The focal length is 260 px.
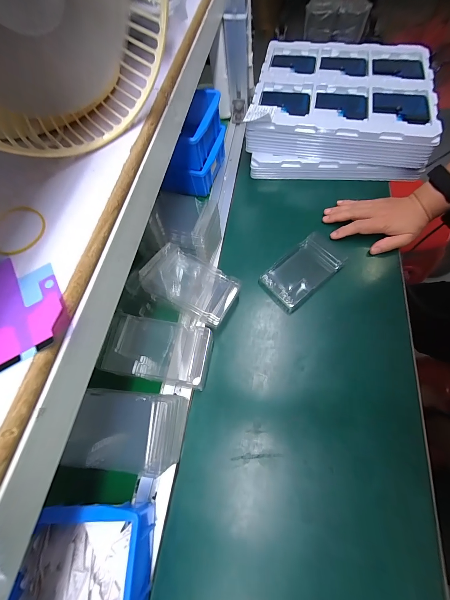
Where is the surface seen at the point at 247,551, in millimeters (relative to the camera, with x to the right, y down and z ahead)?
(25, 268, 290)

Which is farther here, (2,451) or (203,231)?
(203,231)

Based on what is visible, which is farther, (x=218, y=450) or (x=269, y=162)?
(x=269, y=162)

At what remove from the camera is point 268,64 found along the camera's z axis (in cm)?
51.6

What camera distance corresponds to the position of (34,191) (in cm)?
21.6

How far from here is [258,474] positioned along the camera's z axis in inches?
12.27

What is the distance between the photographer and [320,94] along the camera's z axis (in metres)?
0.463

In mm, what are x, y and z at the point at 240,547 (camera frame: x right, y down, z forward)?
(18, 265, 291)

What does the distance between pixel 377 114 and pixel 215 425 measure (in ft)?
1.860

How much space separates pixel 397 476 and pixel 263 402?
0.164 meters

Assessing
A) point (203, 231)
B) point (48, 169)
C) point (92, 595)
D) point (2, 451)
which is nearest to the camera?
point (2, 451)

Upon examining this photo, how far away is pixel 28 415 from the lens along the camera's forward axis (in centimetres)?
15.6

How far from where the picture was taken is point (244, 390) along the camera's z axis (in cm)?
35.1

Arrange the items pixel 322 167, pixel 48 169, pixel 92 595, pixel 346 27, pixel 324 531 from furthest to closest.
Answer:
pixel 346 27 → pixel 322 167 → pixel 324 531 → pixel 92 595 → pixel 48 169

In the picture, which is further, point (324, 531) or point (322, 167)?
point (322, 167)

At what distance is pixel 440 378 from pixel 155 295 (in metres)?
0.600

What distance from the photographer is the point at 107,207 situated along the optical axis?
20.4 centimetres

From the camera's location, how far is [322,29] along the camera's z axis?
1.755 metres

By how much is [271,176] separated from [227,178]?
0.091 metres

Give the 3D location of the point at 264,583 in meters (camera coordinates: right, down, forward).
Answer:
(0.042, 0.290, 0.279)

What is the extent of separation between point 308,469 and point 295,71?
688 mm

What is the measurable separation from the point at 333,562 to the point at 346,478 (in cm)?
8.1

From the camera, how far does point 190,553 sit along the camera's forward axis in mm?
295
